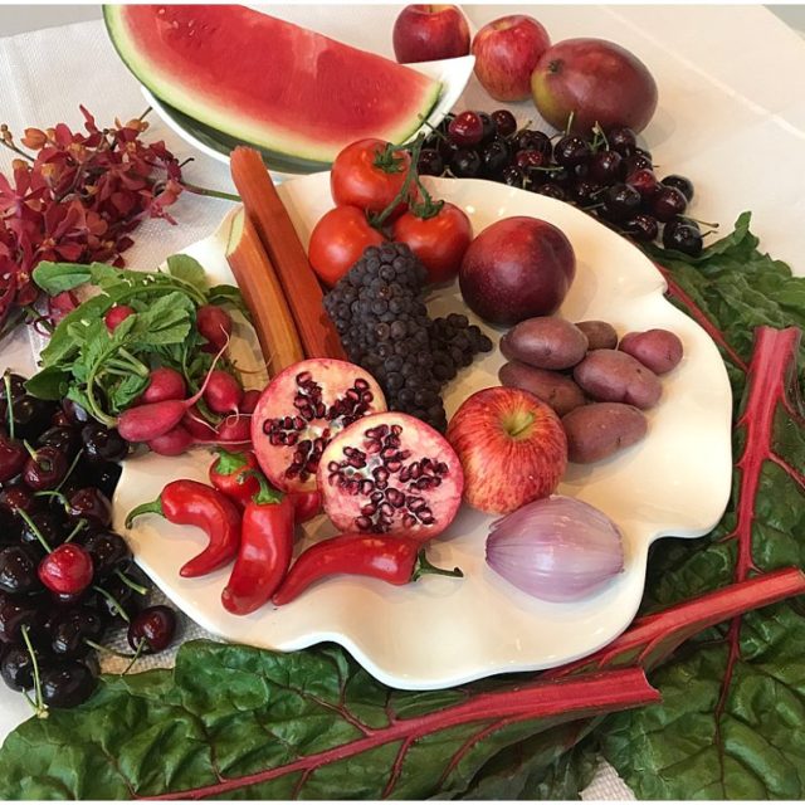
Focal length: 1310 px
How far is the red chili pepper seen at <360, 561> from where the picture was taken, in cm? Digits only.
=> 77.0
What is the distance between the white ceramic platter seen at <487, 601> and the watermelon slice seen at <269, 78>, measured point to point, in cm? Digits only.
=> 49.5
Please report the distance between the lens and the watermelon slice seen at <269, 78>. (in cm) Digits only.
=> 104.9
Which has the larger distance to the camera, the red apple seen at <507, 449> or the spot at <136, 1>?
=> spot at <136, 1>
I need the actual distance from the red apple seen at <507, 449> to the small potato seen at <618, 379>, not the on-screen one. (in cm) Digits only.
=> 10.3
